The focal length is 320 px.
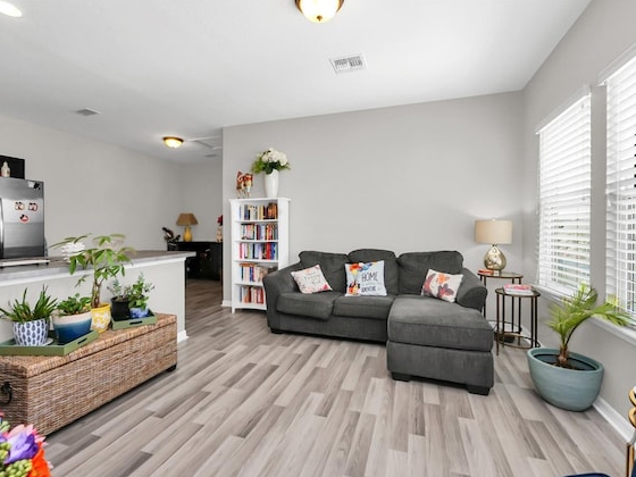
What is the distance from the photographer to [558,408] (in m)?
2.14

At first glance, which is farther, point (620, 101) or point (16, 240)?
point (16, 240)

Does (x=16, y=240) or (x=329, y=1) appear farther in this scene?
(x=16, y=240)

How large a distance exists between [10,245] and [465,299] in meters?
5.07

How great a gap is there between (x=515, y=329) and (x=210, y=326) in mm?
3537

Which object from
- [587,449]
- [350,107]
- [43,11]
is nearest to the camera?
[587,449]

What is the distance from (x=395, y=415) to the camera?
6.67 ft

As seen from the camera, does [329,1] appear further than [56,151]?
No

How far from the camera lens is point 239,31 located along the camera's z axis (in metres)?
2.44

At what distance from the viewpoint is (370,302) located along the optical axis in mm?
3268

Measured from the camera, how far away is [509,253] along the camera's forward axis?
3729mm

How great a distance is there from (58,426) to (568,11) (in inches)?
168

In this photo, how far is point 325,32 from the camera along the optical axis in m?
2.49

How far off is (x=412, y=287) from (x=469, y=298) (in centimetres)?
80

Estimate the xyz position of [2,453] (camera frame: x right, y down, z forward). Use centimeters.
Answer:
(-56, 38, 53)

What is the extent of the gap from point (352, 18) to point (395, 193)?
85.6 inches

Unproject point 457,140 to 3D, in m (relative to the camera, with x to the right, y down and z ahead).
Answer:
(1.67, -1.19, 3.89)

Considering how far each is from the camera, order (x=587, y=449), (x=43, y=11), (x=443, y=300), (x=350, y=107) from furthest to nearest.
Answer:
(x=350, y=107) → (x=443, y=300) → (x=43, y=11) → (x=587, y=449)

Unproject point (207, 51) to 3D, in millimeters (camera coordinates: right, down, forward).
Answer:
(-969, -1629, 2707)

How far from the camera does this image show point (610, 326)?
1998mm

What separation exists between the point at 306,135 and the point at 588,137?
3049 millimetres

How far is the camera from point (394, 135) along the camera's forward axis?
4.09m

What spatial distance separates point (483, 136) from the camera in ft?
12.5
